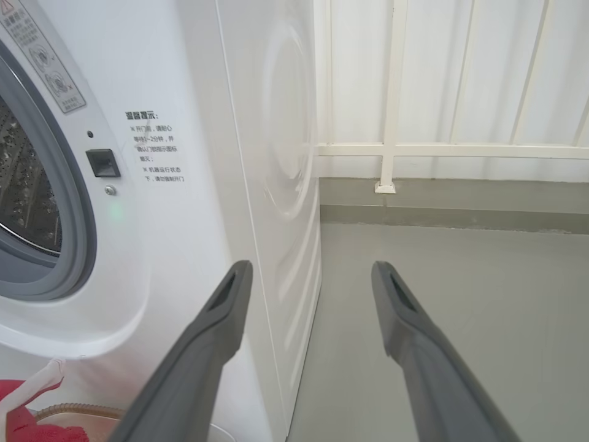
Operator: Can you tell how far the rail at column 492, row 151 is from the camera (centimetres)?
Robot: 104.5 centimetres
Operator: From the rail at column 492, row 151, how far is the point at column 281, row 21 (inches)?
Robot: 39.1 inches
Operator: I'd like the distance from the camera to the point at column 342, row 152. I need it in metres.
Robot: 1.172 metres
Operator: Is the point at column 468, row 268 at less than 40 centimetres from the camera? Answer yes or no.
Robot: no
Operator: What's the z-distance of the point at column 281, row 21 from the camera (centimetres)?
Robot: 34.8 centimetres
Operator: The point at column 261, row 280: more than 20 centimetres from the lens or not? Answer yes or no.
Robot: yes
